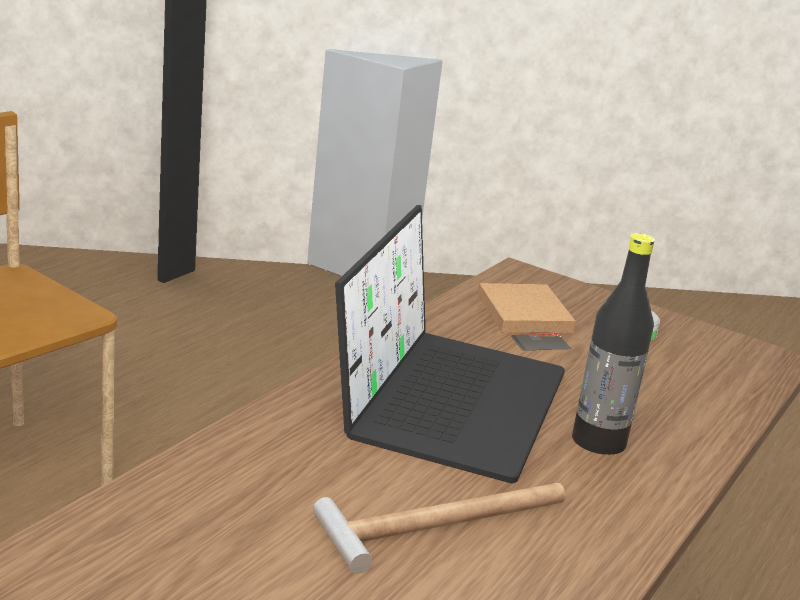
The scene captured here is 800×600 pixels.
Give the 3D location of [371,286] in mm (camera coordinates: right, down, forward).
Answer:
(-38, -18, 1509)

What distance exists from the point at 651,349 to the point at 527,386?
0.301 m

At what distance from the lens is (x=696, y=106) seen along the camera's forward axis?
161.80 inches

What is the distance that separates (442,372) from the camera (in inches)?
65.24

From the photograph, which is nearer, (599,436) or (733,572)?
(599,436)

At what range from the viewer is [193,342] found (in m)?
3.539

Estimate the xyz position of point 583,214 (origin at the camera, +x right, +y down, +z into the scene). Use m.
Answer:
(0.694, -0.323, 4.246)

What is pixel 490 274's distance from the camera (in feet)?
6.762

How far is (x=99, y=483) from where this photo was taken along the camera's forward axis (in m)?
2.793

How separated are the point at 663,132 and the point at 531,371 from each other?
8.741 ft

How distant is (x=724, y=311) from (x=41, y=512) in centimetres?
266.8

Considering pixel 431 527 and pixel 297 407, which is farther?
pixel 297 407

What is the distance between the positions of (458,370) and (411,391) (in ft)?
0.349

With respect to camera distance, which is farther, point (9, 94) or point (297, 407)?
point (9, 94)

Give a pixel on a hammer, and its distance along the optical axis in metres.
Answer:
(422, 519), 1.300 metres

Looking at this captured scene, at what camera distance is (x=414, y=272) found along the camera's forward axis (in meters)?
1.693

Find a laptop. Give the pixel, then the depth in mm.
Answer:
(430, 373), 1650 mm

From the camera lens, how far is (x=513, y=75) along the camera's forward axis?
3.996 metres

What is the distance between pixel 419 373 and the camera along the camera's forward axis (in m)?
1.646
